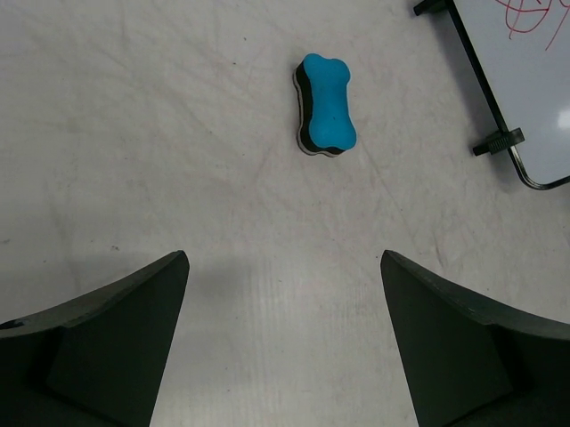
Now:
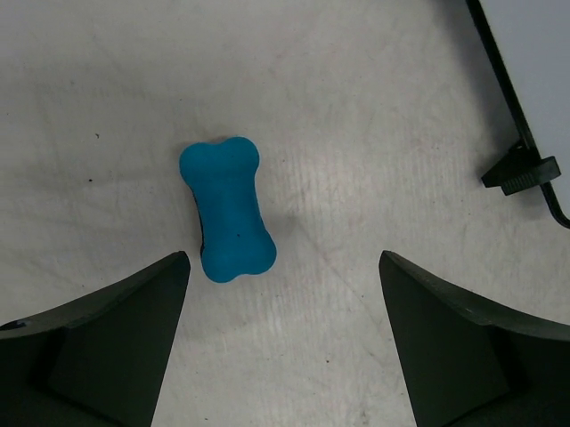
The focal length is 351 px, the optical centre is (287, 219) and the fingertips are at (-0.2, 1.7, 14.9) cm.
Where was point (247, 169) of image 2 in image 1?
[342, 79]
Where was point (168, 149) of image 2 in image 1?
[286, 63]
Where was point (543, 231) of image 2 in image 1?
[514, 203]
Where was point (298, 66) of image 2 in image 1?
[366, 45]
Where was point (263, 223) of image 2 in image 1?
[349, 116]
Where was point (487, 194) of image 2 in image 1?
[476, 163]
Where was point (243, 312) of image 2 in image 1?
[319, 193]
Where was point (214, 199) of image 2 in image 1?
[323, 87]
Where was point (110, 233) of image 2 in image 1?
[239, 101]
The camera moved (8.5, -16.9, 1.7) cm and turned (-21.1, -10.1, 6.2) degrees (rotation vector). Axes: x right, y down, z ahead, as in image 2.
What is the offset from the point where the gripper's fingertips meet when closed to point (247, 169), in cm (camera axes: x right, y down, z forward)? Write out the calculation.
Match in image 1: (342, 79)
Lens distortion: small
Without the rotation = (342, 79) rotated by (21.1, 10.1, -6.2) degrees = (404, -132)
Shift in y = -132 − 169 = -301 px
Pixels from centre = -132 − 219 = -351 px
Depth = (focal length × move down − pixels from centre × move ahead) ÷ shift = (351 × (-16.9) − (-351) × 1.7) ÷ (-301) = (-5931.9 − (-596.7)) ÷ (-301) = -5335.2 ÷ (-301) = 17.7 cm
Right of the camera = (x − centre x) × depth ÷ focal length = (247 − 287) × 17.7 ÷ 351 = -2.0 cm
Down from the camera = (y − centre y) × depth ÷ focal length = (169 − 219) × 17.7 ÷ 351 = -2.5 cm
Offset = (right, down, depth) − fingertips = (-2.0, -2.5, 17.7) − (-0.2, 1.7, 14.9) = (-1.8, -4.2, 2.8) cm
If I closed now, would that point be between the fingertips? no
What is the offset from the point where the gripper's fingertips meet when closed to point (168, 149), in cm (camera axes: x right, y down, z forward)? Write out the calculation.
Match in image 1: (286, 63)
Lens distortion: small
Without the rotation = (286, 63) rotated by (21.1, 10.1, -6.2) degrees = (327, -139)
Shift in y = -139 − 149 = -288 px
Pixels from centre = -139 − 219 = -358 px
Depth = (focal length × move down − pixels from centre × move ahead) ÷ shift = (351 × (-16.9) − (-358) × 1.7) ÷ (-288) = (-5931.9 − (-608.6)) ÷ (-288) = -5323.3 ÷ (-288) = 18.5 cm
Right of the camera = (x − centre x) × depth ÷ focal length = (168 − 287) × 18.5 ÷ 351 = -6.3 cm
Down from the camera = (y − centre y) × depth ÷ focal length = (149 − 219) × 18.5 ÷ 351 = -3.7 cm
Offset = (right, down, depth) − fingertips = (-6.3, -3.7, 18.5) − (-0.2, 1.7, 14.9) = (-6.1, -5.4, 3.6) cm
If I closed now, would that point be between the fingertips? no
